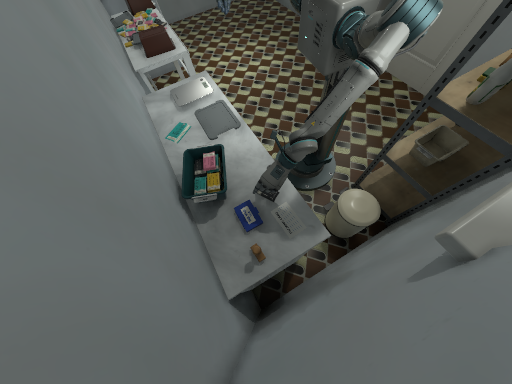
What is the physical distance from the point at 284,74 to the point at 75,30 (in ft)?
7.230

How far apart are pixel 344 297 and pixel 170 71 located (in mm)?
3168

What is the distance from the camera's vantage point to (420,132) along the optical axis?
1200mm

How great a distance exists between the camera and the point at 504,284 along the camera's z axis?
6.62 inches

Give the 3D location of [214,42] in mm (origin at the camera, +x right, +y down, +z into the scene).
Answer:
(-617, -2223, 2799)

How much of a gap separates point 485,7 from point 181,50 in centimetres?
226.3

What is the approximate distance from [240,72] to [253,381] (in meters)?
2.830

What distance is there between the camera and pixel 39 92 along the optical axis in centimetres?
27.0

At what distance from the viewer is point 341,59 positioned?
0.785 m

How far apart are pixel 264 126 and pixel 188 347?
1.955 meters

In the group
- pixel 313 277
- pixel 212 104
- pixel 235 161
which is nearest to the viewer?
pixel 235 161

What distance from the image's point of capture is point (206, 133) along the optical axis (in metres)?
0.932

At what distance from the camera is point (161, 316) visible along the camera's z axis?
0.269 meters

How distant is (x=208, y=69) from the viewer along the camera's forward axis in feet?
8.269

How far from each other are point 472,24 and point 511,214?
7.434ft

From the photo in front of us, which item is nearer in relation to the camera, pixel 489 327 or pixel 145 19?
pixel 489 327

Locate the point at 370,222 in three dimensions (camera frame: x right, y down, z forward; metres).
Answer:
(0.676, 0.180, 1.111)

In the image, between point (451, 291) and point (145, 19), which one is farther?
point (145, 19)

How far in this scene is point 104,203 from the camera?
279 mm

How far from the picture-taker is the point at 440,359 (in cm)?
13.7

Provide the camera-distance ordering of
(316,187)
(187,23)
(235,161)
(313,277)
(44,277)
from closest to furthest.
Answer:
1. (44,277)
2. (235,161)
3. (313,277)
4. (316,187)
5. (187,23)

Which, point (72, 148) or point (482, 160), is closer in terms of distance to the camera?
point (72, 148)

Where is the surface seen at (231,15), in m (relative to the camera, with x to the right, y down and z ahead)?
(-0.405, -2.921, 3.115)
